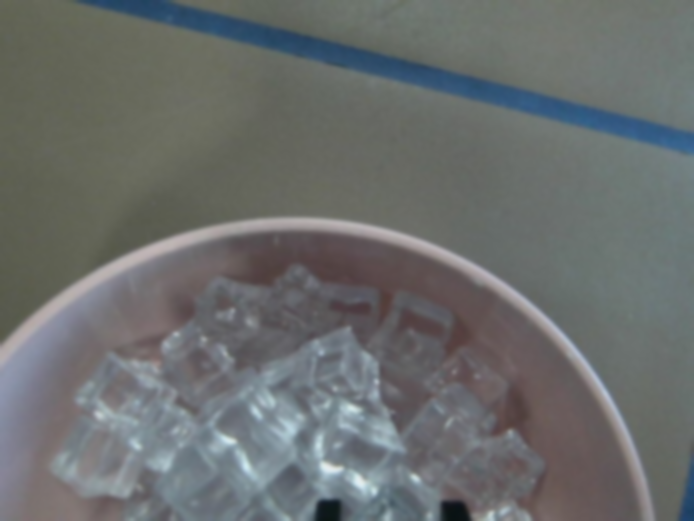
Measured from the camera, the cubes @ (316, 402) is 173 mm away.
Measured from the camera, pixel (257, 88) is 228 mm away.
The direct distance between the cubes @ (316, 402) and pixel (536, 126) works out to 161 mm.
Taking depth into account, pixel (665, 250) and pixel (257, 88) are 206 mm apart.
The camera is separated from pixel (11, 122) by 223 mm.
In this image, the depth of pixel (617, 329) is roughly 237 mm.
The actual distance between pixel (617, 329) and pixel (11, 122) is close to 294 mm.
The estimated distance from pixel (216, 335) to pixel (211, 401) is 23 mm.
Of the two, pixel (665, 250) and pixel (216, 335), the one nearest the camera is pixel (216, 335).
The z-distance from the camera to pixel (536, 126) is 235 mm.
